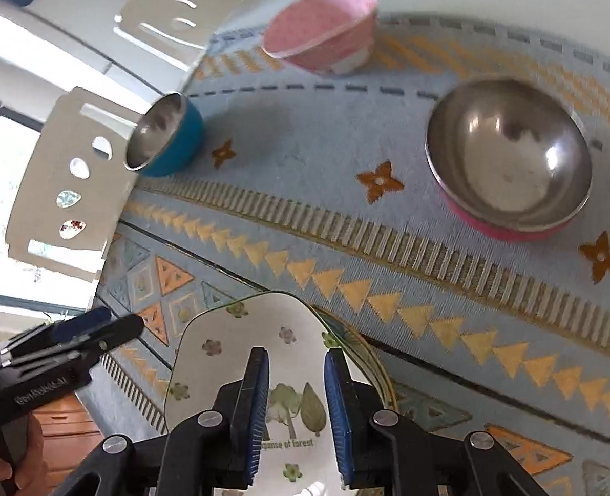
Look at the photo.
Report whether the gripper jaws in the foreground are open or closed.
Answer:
Open
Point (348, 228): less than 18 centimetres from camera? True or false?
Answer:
false
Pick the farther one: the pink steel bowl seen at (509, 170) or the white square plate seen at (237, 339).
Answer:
the white square plate
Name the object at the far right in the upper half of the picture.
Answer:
It is a metal bowl with a pink outside.
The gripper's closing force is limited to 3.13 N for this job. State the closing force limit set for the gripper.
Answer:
The gripper's closing force limit is 3.13 N.
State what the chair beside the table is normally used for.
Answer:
A chair is normally used for sitting on.
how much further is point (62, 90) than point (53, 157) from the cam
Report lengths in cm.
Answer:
approx. 58.0 centimetres
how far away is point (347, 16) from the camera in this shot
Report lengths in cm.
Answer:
approx. 30.8 centimetres
